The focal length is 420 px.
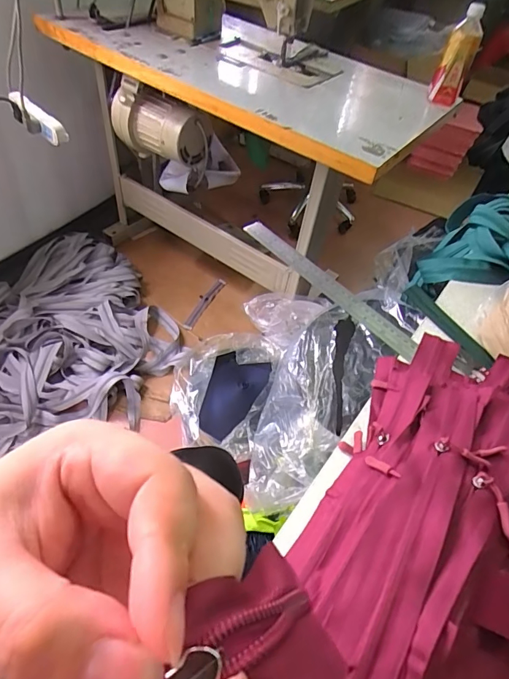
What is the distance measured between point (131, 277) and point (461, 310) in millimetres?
1068

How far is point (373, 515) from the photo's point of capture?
12.57 inches

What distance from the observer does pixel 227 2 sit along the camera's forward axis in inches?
45.52

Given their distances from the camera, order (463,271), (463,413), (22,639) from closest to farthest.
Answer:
1. (22,639)
2. (463,413)
3. (463,271)

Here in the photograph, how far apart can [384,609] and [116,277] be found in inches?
48.19

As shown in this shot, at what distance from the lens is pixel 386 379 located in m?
0.448

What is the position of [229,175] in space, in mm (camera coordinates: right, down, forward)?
(-81, -522, 1334)

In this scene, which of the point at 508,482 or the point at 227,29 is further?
the point at 227,29

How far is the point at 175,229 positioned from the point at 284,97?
0.520m

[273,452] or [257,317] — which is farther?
[257,317]

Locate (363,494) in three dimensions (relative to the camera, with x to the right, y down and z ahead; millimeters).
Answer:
(88, 125, 337)

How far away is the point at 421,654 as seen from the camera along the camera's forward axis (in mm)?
265

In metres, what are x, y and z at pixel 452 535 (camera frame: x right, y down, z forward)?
(0.142, 0.140, 0.299)

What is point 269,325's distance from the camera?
1.158 m

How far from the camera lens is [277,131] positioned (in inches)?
32.84

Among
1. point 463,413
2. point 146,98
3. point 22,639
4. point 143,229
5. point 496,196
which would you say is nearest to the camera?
point 22,639

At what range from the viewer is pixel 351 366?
0.826m

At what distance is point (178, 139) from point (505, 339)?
95.8cm

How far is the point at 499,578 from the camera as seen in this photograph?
290 millimetres

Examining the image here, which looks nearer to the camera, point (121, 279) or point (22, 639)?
point (22, 639)

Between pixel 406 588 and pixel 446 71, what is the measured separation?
1068 millimetres

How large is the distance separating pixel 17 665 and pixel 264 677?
0.058 m

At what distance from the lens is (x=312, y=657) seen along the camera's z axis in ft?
0.357
